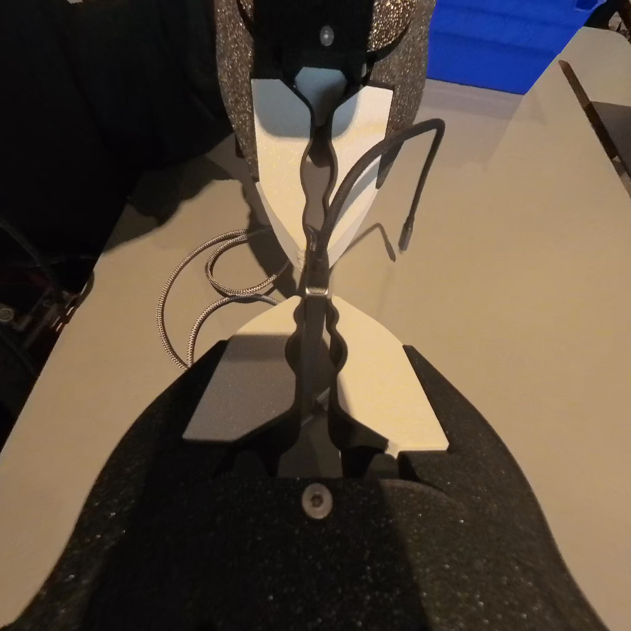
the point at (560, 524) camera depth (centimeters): 18.6
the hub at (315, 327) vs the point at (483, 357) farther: point at (483, 357)
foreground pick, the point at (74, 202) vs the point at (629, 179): point at (74, 202)
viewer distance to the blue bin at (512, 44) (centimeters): 35.5
